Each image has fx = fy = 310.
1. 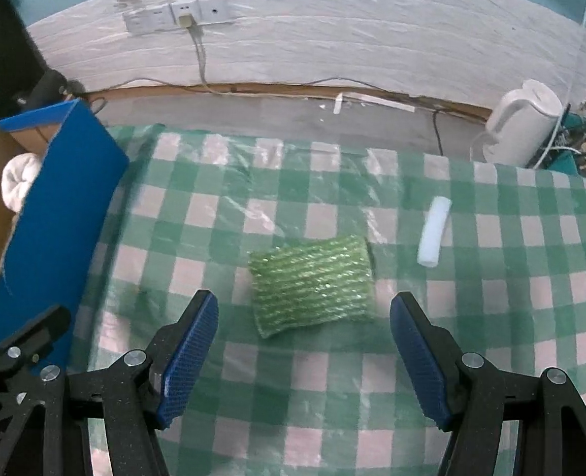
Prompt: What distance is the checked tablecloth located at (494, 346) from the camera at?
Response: The checked tablecloth located at (494, 346) sits about 23.8 cm away.

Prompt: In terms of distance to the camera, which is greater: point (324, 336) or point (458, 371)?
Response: Point (324, 336) is the more distant one.

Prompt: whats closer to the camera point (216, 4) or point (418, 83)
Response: The closer one is point (216, 4).

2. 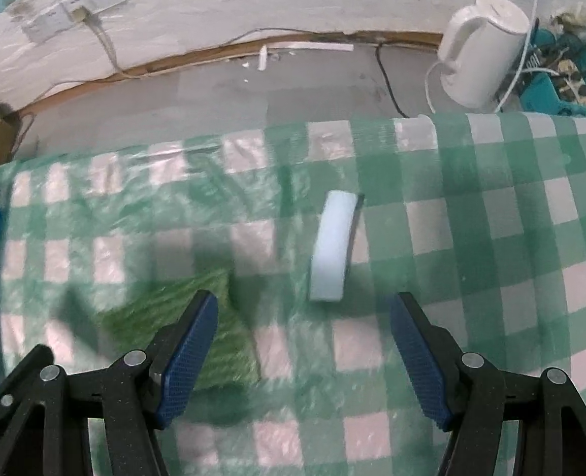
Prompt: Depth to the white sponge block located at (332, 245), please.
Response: Roughly 18.9 cm from the viewpoint.

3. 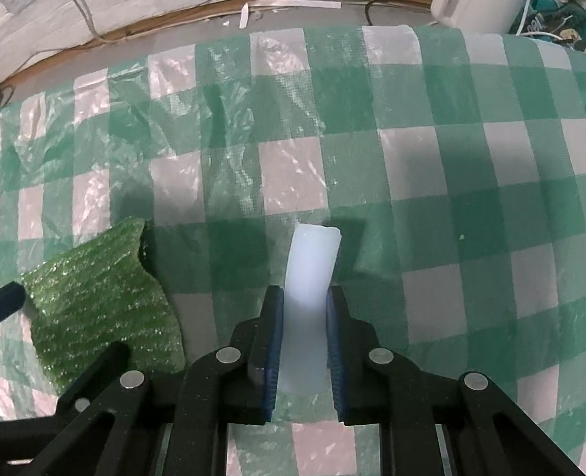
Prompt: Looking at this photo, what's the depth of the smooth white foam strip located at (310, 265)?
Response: Approximately 11.7 cm.

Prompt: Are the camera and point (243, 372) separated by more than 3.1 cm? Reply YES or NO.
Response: YES

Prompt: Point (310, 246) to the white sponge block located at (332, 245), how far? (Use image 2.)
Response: I'd say 1.7 cm.

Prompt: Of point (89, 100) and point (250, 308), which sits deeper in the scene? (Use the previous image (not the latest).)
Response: Point (89, 100), it's more distant.

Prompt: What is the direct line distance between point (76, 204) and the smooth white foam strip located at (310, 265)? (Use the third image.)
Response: Around 14.1 cm.

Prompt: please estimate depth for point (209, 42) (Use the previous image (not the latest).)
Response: I'd say 65.1 cm.

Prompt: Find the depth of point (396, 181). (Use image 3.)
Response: The depth is 14.1 cm.

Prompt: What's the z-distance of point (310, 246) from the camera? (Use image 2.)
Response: Looks like 20.0 cm.

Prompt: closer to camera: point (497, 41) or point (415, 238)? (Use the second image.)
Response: That would be point (415, 238).

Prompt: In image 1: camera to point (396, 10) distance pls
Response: Roughly 54.9 cm from the viewpoint.

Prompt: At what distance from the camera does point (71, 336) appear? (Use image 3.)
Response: Close to 13.5 cm.

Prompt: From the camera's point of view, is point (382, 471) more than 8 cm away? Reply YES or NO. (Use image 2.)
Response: YES

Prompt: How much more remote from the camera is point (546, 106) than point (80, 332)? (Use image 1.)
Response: About 22.7 cm.

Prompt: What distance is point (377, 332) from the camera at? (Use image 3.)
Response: Its depth is about 13.6 cm.

